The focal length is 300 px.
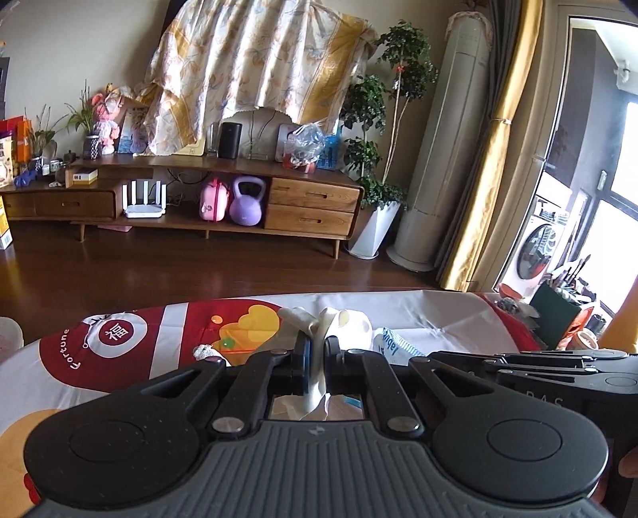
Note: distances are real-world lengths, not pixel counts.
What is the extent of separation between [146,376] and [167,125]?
58.36 inches

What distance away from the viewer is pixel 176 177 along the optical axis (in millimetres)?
1603

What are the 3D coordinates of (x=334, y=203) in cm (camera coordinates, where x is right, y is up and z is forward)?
(10.3, 33.6, 159.7)

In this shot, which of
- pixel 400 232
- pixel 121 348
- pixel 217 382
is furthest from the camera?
pixel 400 232

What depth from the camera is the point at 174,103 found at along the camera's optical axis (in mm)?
1279

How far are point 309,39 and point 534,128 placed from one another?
1.39m

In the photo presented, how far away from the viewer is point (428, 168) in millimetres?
1643

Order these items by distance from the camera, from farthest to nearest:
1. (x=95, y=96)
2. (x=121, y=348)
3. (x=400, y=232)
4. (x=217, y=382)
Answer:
(x=400, y=232), (x=95, y=96), (x=121, y=348), (x=217, y=382)

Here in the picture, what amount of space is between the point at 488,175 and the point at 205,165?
1530 millimetres

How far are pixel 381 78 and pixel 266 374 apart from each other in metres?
1.81

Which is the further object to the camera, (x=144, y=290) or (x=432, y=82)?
(x=432, y=82)

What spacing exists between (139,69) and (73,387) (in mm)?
1693

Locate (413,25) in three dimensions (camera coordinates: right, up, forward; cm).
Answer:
(60.7, 148.5, 132.1)

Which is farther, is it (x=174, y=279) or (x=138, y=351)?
(x=174, y=279)

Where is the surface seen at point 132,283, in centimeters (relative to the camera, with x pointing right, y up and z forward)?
(-84.7, -8.2, 119.3)

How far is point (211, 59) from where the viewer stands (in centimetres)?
121.5

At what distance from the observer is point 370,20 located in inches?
52.09

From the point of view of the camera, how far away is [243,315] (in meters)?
0.48

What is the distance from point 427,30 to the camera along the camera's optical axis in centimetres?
133.0

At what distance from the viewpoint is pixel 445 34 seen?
4.375 ft

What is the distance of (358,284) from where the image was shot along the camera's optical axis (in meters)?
1.61

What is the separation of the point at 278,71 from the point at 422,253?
140.3 cm
